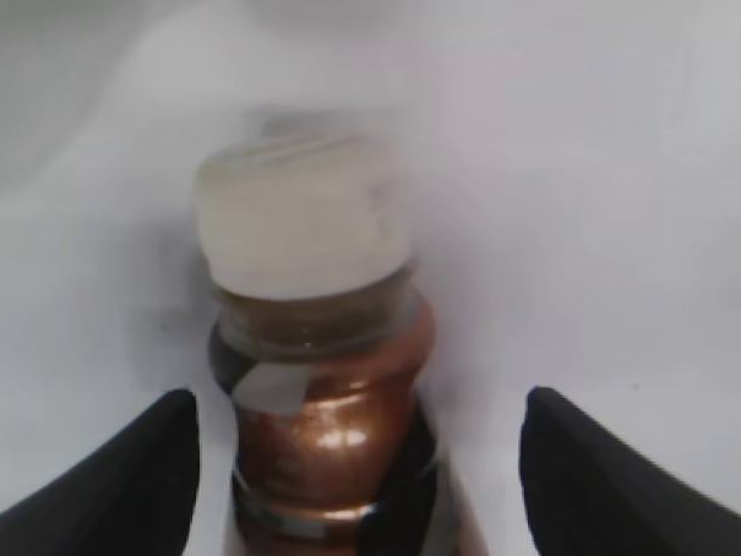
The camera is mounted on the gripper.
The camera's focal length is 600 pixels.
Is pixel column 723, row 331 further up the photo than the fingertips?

Yes.

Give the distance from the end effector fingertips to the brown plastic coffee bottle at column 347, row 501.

I'd put it at 0.028 m.

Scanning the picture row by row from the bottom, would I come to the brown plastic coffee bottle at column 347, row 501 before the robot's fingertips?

Yes.

